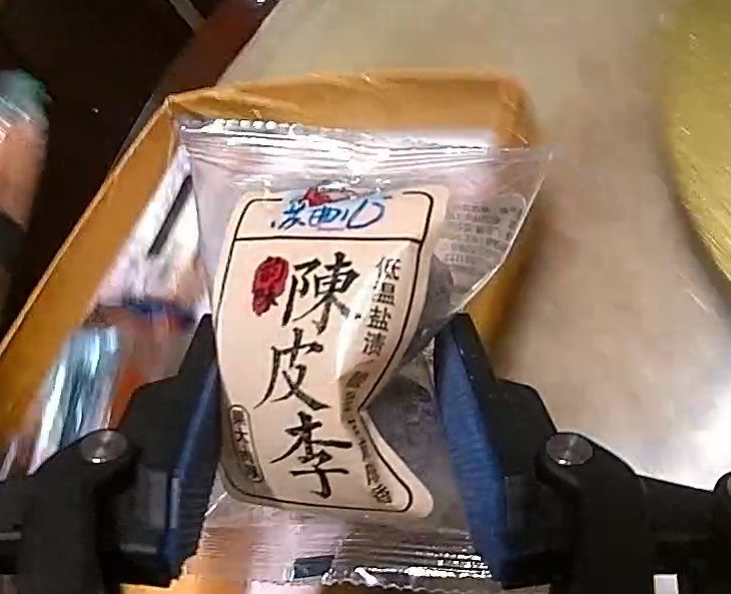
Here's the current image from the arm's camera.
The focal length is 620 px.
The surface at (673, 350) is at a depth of 22.5 centimetres.
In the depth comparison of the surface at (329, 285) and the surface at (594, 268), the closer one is the surface at (329, 285).
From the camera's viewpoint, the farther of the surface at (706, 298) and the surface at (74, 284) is the surface at (74, 284).
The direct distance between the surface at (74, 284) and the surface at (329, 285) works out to 27.0 centimetres.
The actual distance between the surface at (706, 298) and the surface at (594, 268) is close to 5.3 centimetres.
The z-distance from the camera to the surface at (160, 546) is 7.1 centimetres.
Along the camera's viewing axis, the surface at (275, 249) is 10.9 centimetres out.
